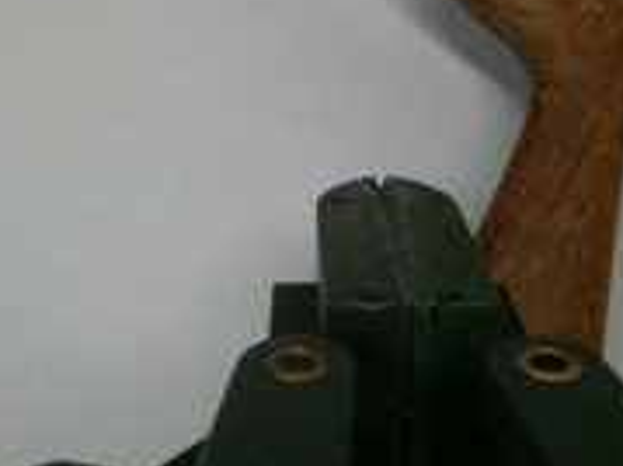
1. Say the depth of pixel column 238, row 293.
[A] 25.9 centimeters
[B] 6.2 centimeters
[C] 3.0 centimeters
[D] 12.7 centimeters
[D] 12.7 centimeters
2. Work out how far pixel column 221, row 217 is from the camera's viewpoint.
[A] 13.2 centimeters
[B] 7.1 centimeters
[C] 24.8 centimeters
[A] 13.2 centimeters
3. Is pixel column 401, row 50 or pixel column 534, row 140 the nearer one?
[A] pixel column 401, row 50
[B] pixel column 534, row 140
[B] pixel column 534, row 140
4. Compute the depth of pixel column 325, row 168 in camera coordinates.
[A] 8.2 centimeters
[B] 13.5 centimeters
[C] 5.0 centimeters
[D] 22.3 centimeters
[B] 13.5 centimeters
